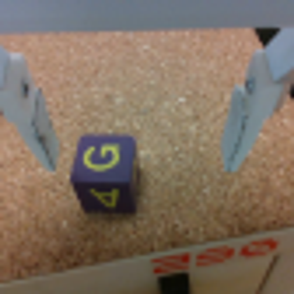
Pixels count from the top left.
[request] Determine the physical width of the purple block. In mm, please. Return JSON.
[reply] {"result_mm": 36}
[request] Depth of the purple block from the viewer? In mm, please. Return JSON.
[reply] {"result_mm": 206}
